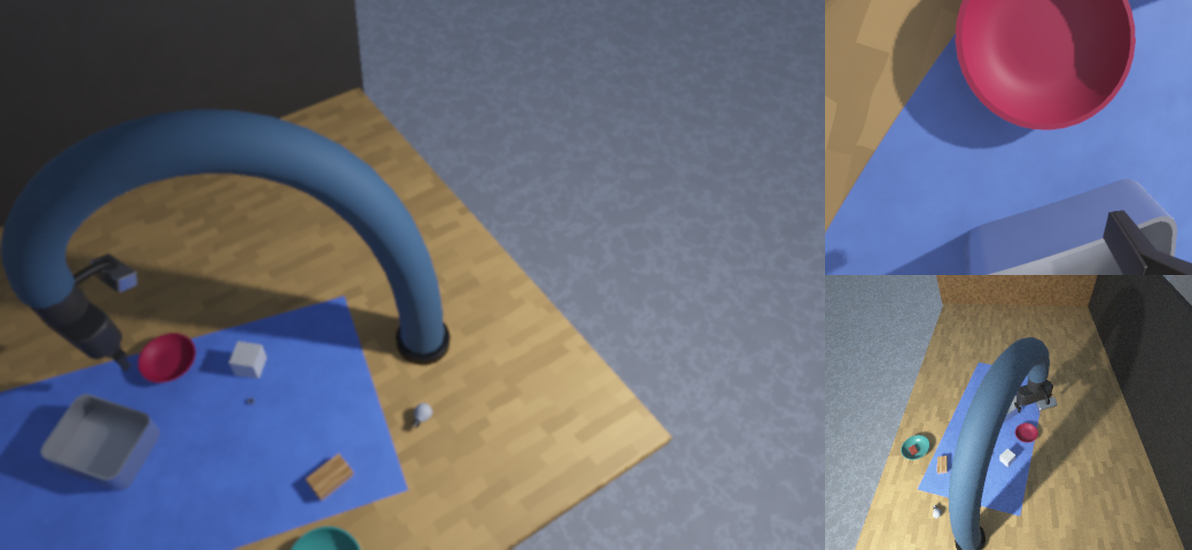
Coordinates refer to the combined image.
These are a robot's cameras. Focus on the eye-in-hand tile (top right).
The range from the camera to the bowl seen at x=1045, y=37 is 175 millimeters.
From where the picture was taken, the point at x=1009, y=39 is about 172 millimeters away.
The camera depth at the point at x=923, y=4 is 162 millimeters.
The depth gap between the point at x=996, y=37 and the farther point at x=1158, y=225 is 33 millimeters.
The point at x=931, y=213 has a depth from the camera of 205 millimeters.
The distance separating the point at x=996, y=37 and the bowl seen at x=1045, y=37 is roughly 26 millimeters.
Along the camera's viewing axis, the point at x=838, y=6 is 154 millimeters out.
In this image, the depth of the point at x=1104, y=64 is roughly 178 millimeters.
